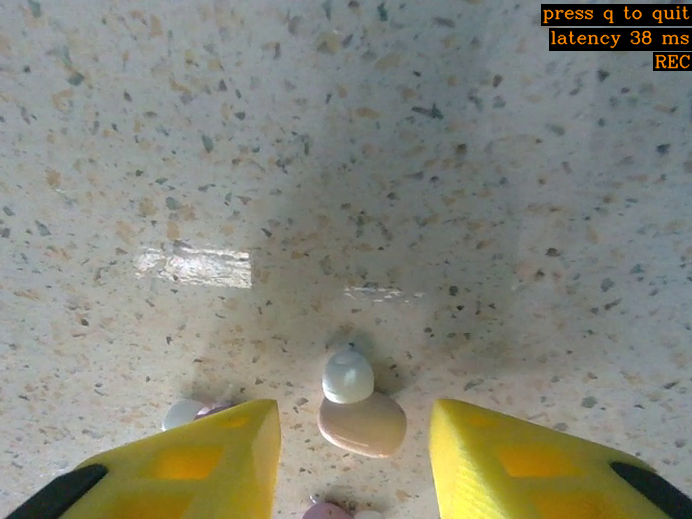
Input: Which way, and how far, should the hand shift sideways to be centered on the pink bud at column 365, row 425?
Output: right 0.2 cm
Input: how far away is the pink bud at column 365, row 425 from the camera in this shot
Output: 8.9 cm
